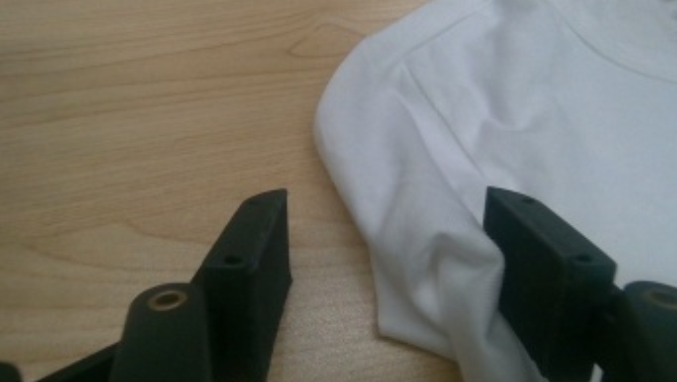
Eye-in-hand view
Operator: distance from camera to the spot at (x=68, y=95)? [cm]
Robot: 13.0 cm.
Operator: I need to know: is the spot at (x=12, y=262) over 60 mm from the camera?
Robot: Yes.
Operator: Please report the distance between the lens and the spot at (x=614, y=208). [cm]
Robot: 12.5 cm.
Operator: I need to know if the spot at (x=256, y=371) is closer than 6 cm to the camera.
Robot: No.
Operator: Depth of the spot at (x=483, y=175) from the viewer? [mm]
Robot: 117 mm.
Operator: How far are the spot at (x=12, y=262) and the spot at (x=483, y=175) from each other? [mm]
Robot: 122 mm.
